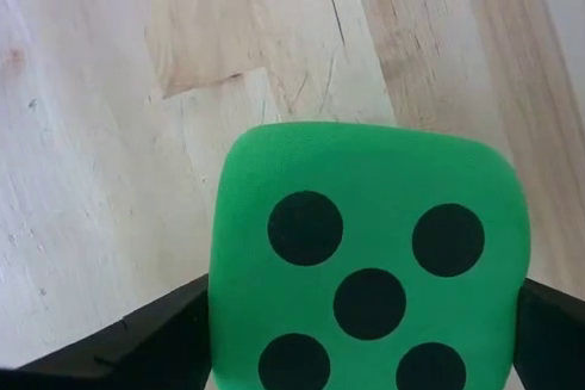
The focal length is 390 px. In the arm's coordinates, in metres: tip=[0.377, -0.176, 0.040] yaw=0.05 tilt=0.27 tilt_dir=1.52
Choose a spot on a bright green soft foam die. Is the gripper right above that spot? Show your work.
Bright green soft foam die: at (372, 245)
Going straight down, the gripper lands at: (361, 285)
Gap right in the picture ≈ 0.000 m
Gap up in the picture ≈ 0.015 m
Picture right, in the arm's axes = (cos(yaw), sin(yaw)) = (cos(0.05), sin(0.05)) = (0.999, 0.050)
Picture up, in the arm's axes = (-sin(yaw), cos(yaw)) = (-0.050, 0.999)
Move = gap right × picture right + gap up × picture up = 0.000 × (0.999, 0.050) + 0.015 × (-0.050, 0.999) = (-0.001, 0.015) m
New position = tip + move = (0.377, -0.176) + (-0.001, 0.015) = (0.376, -0.161) m
Distance to move = √((-0.001)² + 0.015²) = 0.015 m
Lined up (within 0.02 m)? 0.015 < 0.02, so yes
